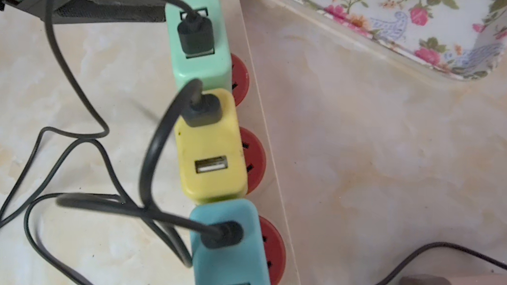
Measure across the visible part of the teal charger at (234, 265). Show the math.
Physical size ≈ 2.6 cm
Edge pixels: (193, 271), (267, 262)
Size in pixels = √((267 − 193)² + (271 − 262)²) = 75 px
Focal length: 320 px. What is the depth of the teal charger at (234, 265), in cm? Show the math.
Depth = focal length × physical size / size in pixels = 320 × 2.6 / 75 = 11.1 cm
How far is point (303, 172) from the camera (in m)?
0.202
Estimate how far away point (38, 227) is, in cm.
20.1
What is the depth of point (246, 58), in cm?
19.4
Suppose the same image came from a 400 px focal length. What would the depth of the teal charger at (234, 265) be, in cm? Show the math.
Depth = focal length × physical size / size in pixels = 400 × 2.6 / 75 = 13.9 cm
